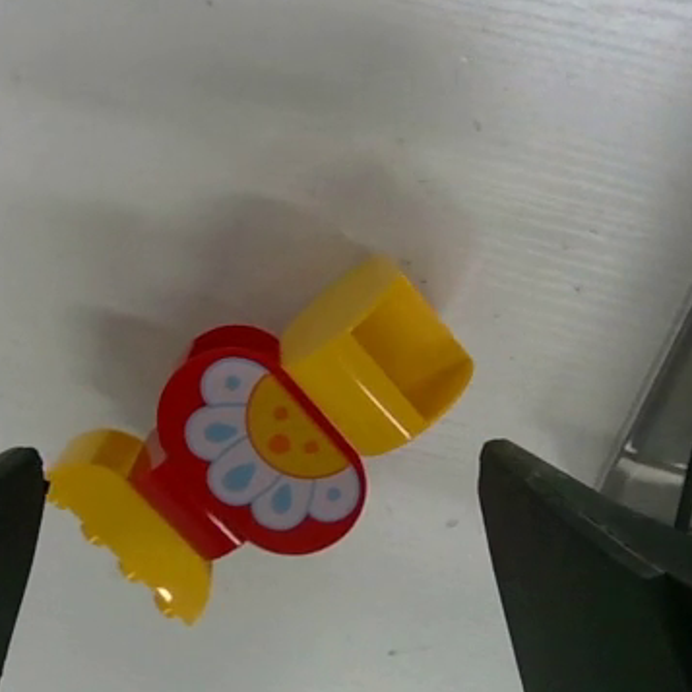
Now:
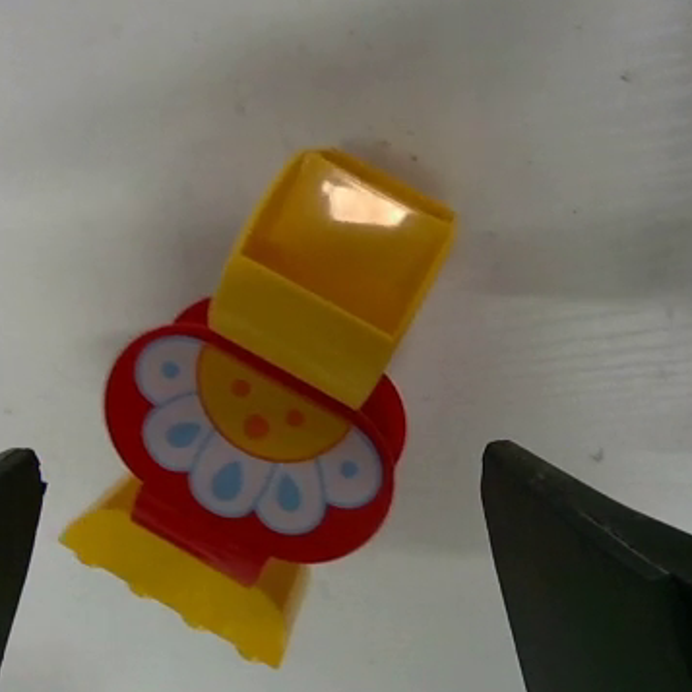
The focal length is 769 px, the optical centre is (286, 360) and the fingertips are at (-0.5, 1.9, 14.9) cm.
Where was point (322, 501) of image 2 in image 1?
[305, 511]
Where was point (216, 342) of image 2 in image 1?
[278, 375]
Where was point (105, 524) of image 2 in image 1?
[93, 478]
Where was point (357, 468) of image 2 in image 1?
[340, 495]
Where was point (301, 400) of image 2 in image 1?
[322, 437]
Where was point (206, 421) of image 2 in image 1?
[243, 428]
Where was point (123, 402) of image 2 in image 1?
[180, 394]
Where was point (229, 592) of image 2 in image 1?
[180, 555]
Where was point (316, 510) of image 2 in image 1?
[298, 517]
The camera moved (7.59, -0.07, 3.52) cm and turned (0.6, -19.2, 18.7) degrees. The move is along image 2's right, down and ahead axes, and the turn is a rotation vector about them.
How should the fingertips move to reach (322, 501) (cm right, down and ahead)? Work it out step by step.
In image 1: (305, 511)
Lens distortion: small
With the camera's turn undone = (305, 511) rotated by (-0.6, 19.2, -18.7) degrees = (626, 472)
Shift in x = 626 − 322 = 304 px
Pixels from centre = 626 − 286 = 340 px
Depth = (focal length × move right − pixels from centre × move ahead) / shift = (769 × 7.59 − 340 × 3.52) / 304 = (5836.71 − 1196.8) / 304 = 4639.91 / 304 = 15.3 cm
Right of the camera = (x − centre x) × depth / focal length = (322 − 286) × 15.3 / 769 = 0.7 cm
Down from the camera = (y − centre y) × depth / focal length = (501 − 360) × 15.3 / 769 = 2.8 cm
Offset = (right, down, depth) − fingertips = (0.7, 2.8, 15.3) − (-0.5, 1.9, 14.9) = (1.2, 0.9, 0.4) cm
Is that point where the fingertips would close? yes
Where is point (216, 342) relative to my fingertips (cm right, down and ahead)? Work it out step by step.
In image 1: (278, 375)
Lens distortion: small
With the camera's turn undone = (278, 375) rotated by (-0.6, 19.2, -18.7) degrees = (547, 342)
Shift in x = 547 − 216 = 331 px
Pixels from centre = 547 − 286 = 261 px
Depth = (focal length × move right − pixels from centre × move ahead) / shift = (769 × 7.59 − 261 × 3.52) / 331 = (5836.71 − 918.72) / 331 = 4917.99 / 331 = 14.9 cm
Right of the camera = (x − centre x) × depth / focal length = (216 − 286) × 14.9 / 769 = -1.4 cm
Down from the camera = (y − centre y) × depth / focal length = (342 − 360) × 14.9 / 769 = -0.3 cm
Offset = (right, down, depth) − fingertips = (-1.4, -0.3, 14.9) − (-0.5, 1.9, 14.9) = (-0.9, -2.2, 0.0) cm
Is that point where the fingertips would close? no
